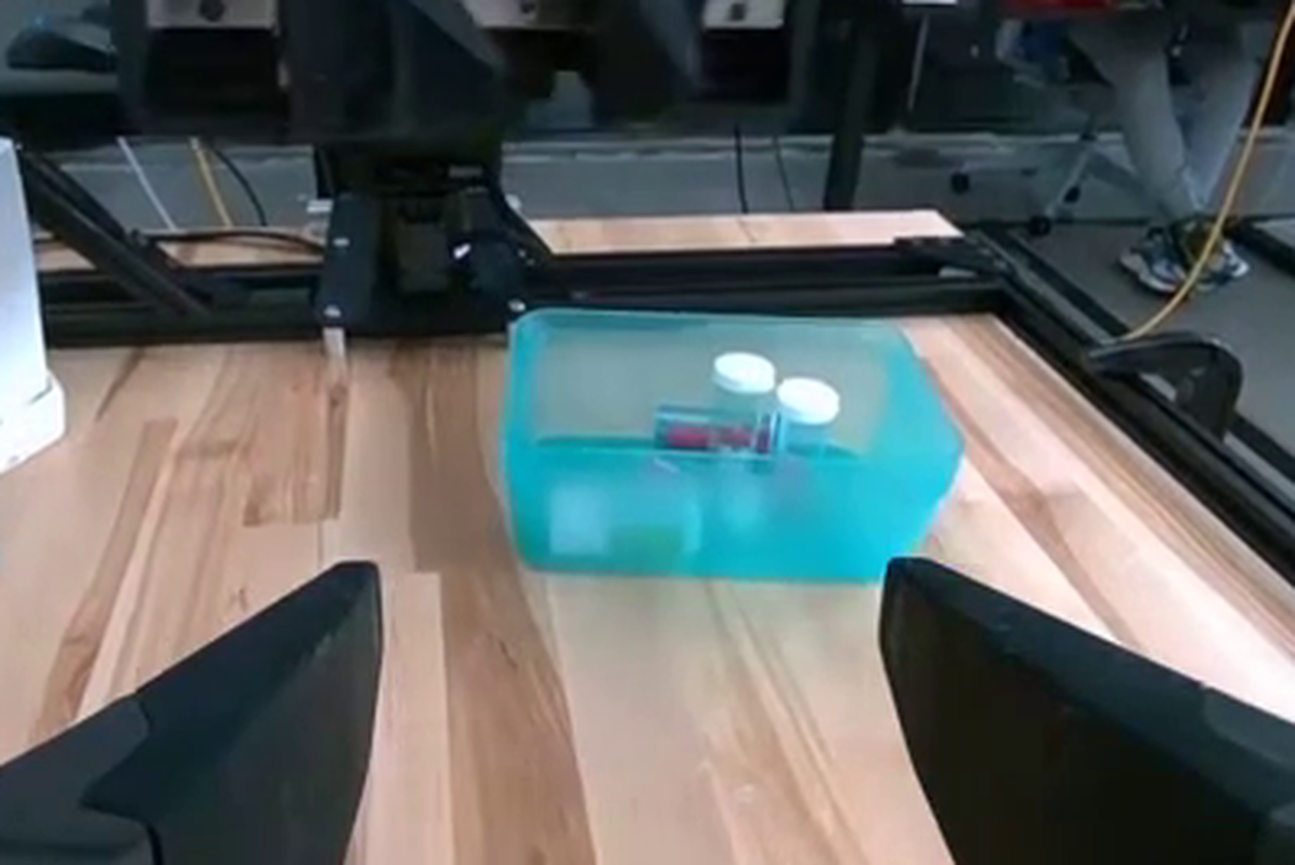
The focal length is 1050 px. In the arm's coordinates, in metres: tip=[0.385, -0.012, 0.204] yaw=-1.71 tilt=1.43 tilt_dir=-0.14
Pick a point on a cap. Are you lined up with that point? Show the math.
Cap: pixel (807, 400)
Where the gripper would land, going straight down: below the image
Error right in the image: about 0.101 m
Error up in the image: about 0.303 m
Image right, in the arm's axes = (cos(yaw), sin(yaw)) = (cos(-1.71), sin(-1.71)) = (-0.139, -0.990)
Image up, in the arm's axes = (-sin(yaw), cos(yaw)) = (0.990, -0.139)
Move = error right * image right + error up * image up = 0.101 * (-0.139, -0.990) + 0.303 * (0.990, -0.139) = (0.286, -0.142) m
New position = tip + move = (0.385, -0.012) + (0.286, -0.142) = (0.671, -0.154) m
Length of the move = sqrt(0.286^2 + (-0.142)^2) = 0.319 m
Lined up (within 0.02 m)? 0.319 >= 0.02, so no
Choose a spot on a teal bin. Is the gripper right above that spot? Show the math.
Teal bin: pixel (807, 507)
Where the gripper would land, going straight down: below the image
Error right in the image: about 0.096 m
Error up in the image: about 0.260 m
Image right, in the arm's axes = (cos(yaw), sin(yaw)) = (cos(-1.71), sin(-1.71)) = (-0.139, -0.990)
Image up, in the arm's axes = (-sin(yaw), cos(yaw)) = (0.990, -0.139)
Move = error right * image right + error up * image up = 0.096 * (-0.139, -0.990) + 0.260 * (0.990, -0.139) = (0.244, -0.131) m
New position = tip + move = (0.385, -0.012) + (0.244, -0.131) = (0.629, -0.143) m
Length of the move = sqrt(0.244^2 + (-0.131)^2) = 0.277 m
Lined up (within 0.02 m)? 0.277 >= 0.02, so no
